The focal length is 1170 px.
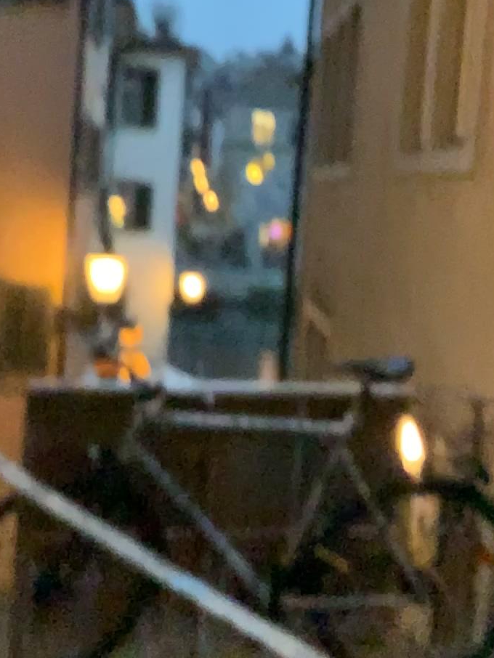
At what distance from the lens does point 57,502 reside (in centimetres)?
247

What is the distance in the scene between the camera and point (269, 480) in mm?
3844

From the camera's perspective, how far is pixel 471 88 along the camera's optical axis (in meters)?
4.75

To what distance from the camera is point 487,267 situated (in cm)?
451

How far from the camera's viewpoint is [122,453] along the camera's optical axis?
3662 millimetres

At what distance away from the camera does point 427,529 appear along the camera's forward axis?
3785 mm

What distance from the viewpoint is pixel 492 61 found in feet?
15.1

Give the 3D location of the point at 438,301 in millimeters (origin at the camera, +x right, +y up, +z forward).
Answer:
(791, 116, 4827)

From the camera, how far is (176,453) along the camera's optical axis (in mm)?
3779

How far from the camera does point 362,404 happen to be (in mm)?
3862
